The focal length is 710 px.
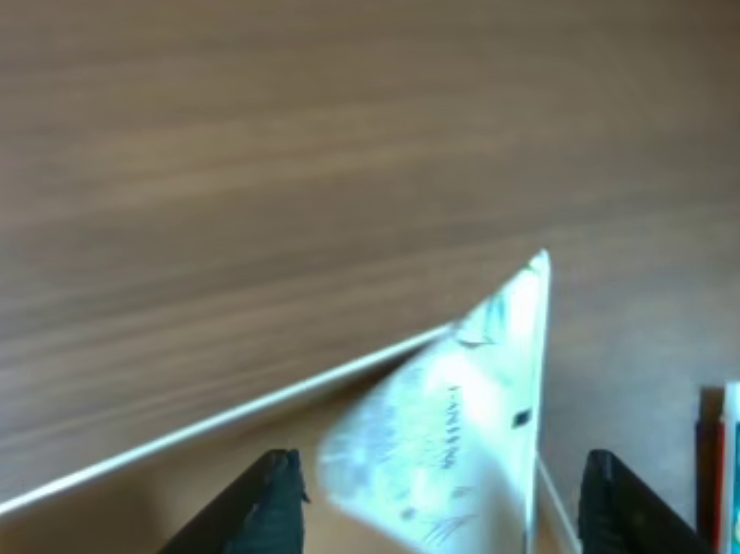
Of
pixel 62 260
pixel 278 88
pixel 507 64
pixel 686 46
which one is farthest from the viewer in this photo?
pixel 686 46

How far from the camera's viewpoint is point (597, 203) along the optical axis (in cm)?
41.0

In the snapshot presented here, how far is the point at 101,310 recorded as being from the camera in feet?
1.148

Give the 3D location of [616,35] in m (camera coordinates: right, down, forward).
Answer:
(0.165, -0.161, 0.450)

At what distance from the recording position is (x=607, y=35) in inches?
17.68

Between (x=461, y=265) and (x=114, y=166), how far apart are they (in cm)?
18.6

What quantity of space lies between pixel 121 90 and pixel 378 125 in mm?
138

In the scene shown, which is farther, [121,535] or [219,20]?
[219,20]

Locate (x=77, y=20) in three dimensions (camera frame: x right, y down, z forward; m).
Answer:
(-0.156, -0.139, 0.391)

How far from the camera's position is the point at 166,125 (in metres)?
0.381

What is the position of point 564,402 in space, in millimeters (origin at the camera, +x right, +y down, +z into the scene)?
(104, 66, 372)

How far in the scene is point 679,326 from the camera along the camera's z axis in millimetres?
396

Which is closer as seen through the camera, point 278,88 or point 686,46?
point 278,88

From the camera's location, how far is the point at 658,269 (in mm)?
405

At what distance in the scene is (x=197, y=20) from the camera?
0.402 m

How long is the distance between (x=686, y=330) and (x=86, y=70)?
36.1 centimetres

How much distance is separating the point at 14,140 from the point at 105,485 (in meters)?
0.174

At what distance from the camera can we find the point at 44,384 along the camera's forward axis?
337mm

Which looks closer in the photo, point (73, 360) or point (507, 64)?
point (73, 360)

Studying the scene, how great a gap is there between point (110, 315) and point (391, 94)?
19.2 cm

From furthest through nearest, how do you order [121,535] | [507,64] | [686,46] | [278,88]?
[686,46] → [507,64] → [278,88] → [121,535]

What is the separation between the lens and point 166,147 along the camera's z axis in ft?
1.240

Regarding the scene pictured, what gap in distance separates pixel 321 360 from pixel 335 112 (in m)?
0.140
